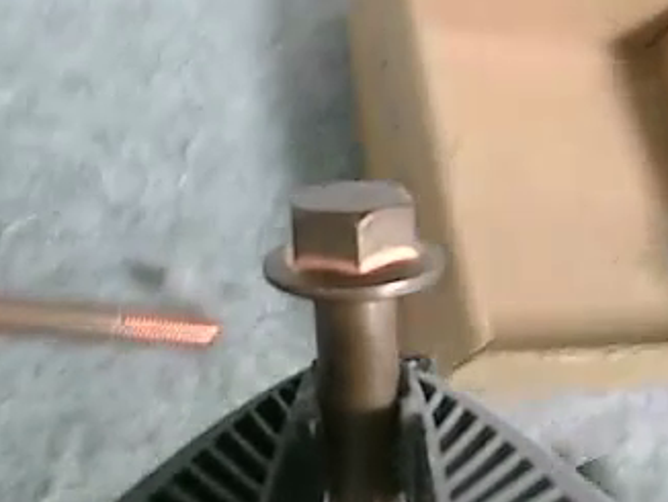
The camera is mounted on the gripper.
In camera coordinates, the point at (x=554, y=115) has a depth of 369 mm.
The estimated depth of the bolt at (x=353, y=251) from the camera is 110 mm.
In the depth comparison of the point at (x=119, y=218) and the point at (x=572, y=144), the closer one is the point at (x=119, y=218).
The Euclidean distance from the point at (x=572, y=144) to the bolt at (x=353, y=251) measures 274 mm.
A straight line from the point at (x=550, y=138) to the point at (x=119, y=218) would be 172 mm long.
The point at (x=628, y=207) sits 360 mm from the camera.
